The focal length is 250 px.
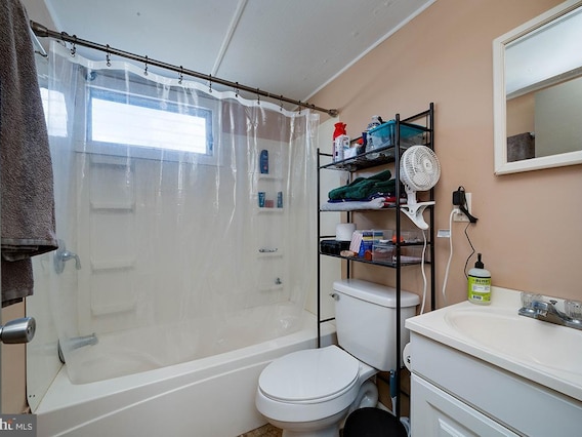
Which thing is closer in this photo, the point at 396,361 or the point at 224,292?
the point at 396,361

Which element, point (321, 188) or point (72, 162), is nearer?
point (72, 162)

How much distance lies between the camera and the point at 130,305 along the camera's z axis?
5.20 feet

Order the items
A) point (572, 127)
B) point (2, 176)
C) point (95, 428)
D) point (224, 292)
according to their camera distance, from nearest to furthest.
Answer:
point (2, 176), point (572, 127), point (95, 428), point (224, 292)

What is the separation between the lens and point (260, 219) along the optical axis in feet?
6.30

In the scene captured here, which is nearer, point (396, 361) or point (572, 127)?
point (572, 127)

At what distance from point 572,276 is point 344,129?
127 centimetres

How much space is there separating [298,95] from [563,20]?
1663mm

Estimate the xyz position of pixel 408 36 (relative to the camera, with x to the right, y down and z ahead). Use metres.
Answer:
(0.65, -1.00, 1.34)

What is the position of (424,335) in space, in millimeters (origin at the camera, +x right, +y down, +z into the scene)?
(443, 388, 804)

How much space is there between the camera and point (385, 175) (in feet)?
4.30

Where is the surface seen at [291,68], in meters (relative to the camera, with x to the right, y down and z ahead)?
(0.01, -1.09, 1.78)

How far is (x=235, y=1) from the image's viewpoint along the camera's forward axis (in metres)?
1.22

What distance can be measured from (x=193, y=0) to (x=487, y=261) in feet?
5.94

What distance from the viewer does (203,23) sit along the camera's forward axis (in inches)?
53.3

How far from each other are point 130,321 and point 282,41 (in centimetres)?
201

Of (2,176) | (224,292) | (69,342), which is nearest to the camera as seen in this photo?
(2,176)

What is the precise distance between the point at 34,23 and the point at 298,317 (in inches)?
84.8

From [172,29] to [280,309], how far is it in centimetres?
200

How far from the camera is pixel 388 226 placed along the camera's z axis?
4.83ft

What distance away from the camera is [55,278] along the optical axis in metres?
1.25

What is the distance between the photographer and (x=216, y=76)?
1874mm

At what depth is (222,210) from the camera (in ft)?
5.65
